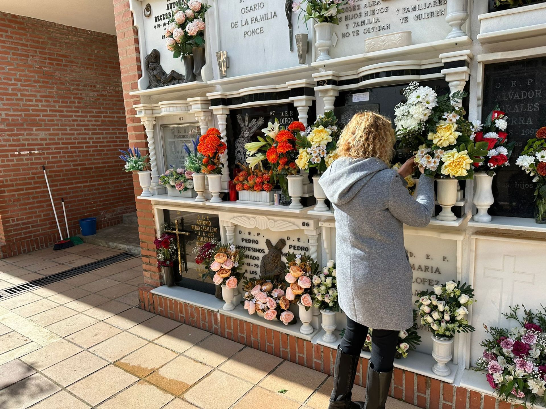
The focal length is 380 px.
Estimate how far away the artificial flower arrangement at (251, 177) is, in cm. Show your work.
Edge pixels: (233, 180), (274, 181)
True span ~ 32.8 cm
Apparent span = sqrt((274 - 233)**2 + (181 - 180)**2) = 41 px
Depth = focal length * true span / apparent span = 380 * 32.8 / 41 = 304.0 cm
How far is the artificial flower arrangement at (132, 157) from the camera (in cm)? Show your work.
Edge pixels: (119, 157), (148, 157)
True span ~ 28.4 cm
Apparent span = 148 - 119 = 29 px
Depth = focal length * true span / apparent span = 380 * 28.4 / 29 = 372.1 cm
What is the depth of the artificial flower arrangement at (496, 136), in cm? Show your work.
Edge pixels: (492, 111), (492, 175)
True span ~ 35.3 cm
Apparent span = 175 - 111 = 64 px
Depth = focal length * true span / apparent span = 380 * 35.3 / 64 = 209.6 cm
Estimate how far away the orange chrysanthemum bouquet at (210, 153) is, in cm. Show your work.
Edge pixels: (212, 127), (212, 173)
True span ~ 37.3 cm
Apparent span = 173 - 127 = 46 px
Depth = focal length * true span / apparent span = 380 * 37.3 / 46 = 308.1 cm
